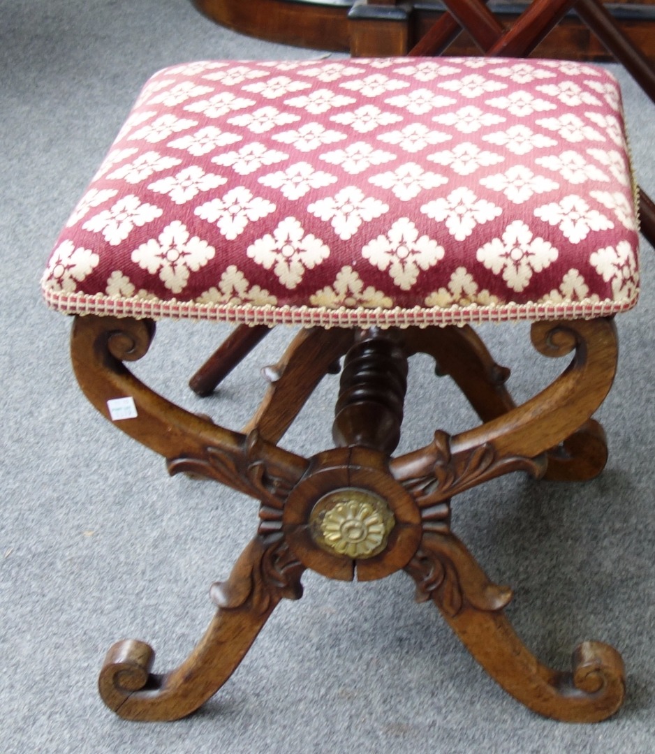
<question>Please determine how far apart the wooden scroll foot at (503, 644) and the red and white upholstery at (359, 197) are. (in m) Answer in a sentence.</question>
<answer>The wooden scroll foot at (503, 644) and the red and white upholstery at (359, 197) are 0.46 metres apart.</answer>
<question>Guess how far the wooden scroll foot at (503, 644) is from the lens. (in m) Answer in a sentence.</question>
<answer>From the viewpoint of this photo, the wooden scroll foot at (503, 644) is 1.43 metres away.</answer>
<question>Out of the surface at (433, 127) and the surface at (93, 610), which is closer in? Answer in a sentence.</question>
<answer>For the surface at (433, 127) versus the surface at (93, 610), closer to the camera is the surface at (433, 127).</answer>
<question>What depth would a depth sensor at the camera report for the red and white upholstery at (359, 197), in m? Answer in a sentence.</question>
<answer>The distance from the camera to the red and white upholstery at (359, 197) is 1.24 metres.</answer>
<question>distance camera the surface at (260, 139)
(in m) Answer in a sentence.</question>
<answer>As far as I can tell, the surface at (260, 139) is 1.33 metres from the camera.</answer>
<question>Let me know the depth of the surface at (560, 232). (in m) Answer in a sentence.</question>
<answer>The surface at (560, 232) appears at a camera distance of 1.21 metres.</answer>
